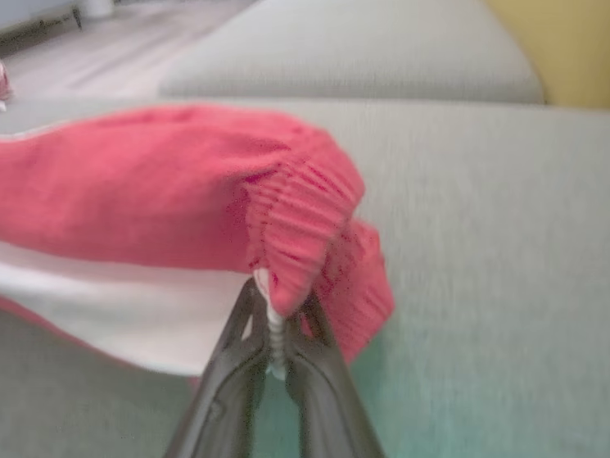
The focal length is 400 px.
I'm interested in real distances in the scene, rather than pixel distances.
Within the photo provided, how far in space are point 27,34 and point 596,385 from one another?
3.629 metres

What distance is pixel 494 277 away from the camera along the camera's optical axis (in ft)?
0.576

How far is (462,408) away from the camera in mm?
133

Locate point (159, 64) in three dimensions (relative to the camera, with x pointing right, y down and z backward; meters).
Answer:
(-0.692, -0.780, -1.910)

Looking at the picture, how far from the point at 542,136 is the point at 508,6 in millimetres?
727

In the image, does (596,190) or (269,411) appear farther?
(596,190)

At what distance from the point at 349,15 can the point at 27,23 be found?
257.4cm

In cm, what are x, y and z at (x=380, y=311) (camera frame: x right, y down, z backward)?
(2.4, 2.7, -13.2)

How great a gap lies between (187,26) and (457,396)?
2918mm

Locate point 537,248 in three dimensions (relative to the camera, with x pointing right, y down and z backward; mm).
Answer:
(104, 9, -189)

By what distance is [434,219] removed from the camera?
206 mm

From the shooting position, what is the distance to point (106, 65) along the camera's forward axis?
1.952m

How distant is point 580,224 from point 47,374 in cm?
24.6

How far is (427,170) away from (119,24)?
3250mm

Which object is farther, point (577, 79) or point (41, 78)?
point (41, 78)

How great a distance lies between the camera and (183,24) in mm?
2646

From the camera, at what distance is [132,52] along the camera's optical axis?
7.027 ft

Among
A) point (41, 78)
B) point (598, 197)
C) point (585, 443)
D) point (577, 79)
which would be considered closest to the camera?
point (585, 443)

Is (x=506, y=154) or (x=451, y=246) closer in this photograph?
(x=451, y=246)

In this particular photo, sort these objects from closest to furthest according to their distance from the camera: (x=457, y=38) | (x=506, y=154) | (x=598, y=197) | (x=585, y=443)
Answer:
(x=585, y=443) < (x=598, y=197) < (x=506, y=154) < (x=457, y=38)

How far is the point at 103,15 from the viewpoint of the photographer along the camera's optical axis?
3021 mm

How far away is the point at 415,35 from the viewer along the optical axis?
61.1cm

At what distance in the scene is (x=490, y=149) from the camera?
0.269 metres
